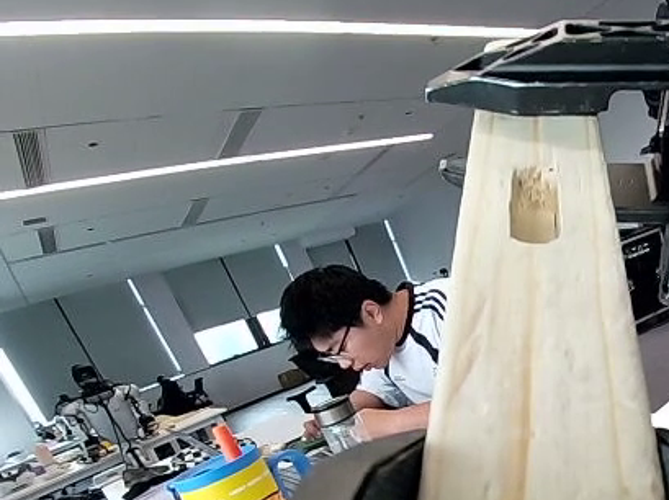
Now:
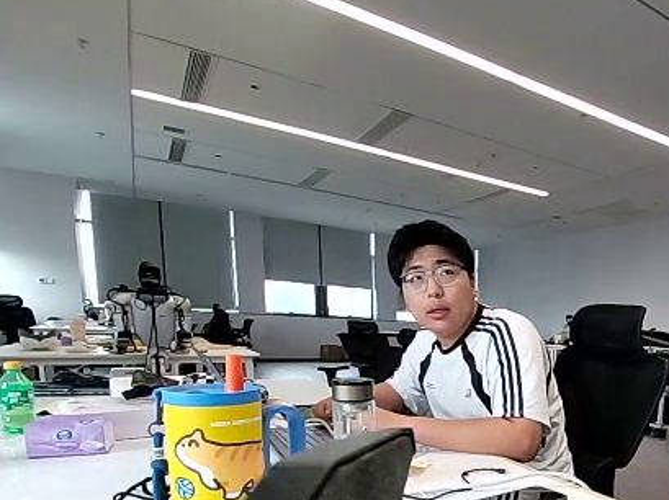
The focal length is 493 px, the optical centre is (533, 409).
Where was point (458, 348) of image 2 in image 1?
[408, 335]
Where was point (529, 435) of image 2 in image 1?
hidden
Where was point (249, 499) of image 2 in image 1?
on the gripper
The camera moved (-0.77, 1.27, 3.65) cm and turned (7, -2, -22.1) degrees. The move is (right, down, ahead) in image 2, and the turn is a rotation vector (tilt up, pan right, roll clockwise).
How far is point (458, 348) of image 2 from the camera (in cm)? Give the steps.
Match in image 1: (408, 335)
Lens distortion: small
Without the rotation = (408, 335) rotated by (-7, 2, 22.1) degrees = (452, 357)
Disparity in y = 357 - 348 = 9 px, too small to triangulate
Depth by eye ~ 112.9 cm
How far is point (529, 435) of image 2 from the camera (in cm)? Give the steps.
Match in image 1: hidden, so can't triangulate
Depth by eye ~ 97.4 cm
